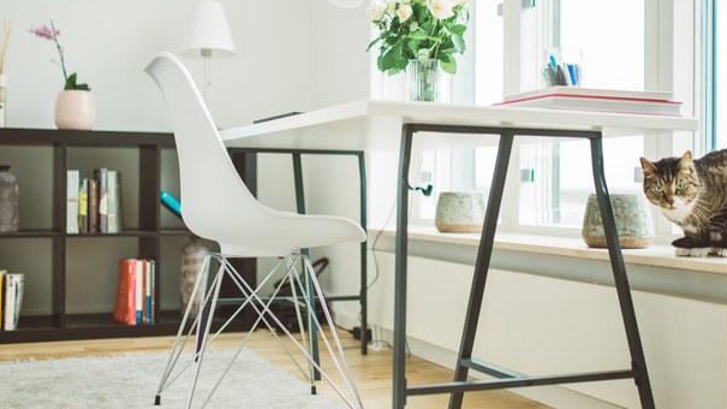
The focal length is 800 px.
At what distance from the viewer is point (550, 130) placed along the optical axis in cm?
174

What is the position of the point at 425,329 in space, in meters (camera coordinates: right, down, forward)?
(0.22, 0.44, 2.80)

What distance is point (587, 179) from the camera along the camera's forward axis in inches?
99.4

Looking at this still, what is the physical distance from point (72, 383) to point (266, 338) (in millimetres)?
1020

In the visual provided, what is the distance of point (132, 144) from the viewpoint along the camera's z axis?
139 inches

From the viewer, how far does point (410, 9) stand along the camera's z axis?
6.60 ft

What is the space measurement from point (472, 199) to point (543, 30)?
2.06 feet

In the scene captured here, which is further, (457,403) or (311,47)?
(311,47)

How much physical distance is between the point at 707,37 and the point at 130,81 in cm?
273

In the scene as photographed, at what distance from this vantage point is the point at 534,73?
2.76m

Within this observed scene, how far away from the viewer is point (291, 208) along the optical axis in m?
4.14

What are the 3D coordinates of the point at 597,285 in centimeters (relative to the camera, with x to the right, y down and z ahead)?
(59, 20, 200)

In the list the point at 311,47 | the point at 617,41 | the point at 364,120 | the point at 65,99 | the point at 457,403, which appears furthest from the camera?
the point at 311,47

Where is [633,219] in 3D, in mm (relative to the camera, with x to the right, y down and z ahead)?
(662, 37, 1944)

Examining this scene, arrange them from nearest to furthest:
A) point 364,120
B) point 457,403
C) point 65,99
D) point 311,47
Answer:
1. point 364,120
2. point 457,403
3. point 65,99
4. point 311,47

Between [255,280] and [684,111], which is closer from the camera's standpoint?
[684,111]

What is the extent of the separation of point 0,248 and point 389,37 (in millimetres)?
2449

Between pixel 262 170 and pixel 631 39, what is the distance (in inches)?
88.3

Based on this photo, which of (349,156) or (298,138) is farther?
(349,156)

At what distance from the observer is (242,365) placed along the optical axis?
2.84 m

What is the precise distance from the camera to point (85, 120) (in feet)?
11.4

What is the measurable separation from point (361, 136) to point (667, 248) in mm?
824

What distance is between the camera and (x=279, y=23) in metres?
4.19
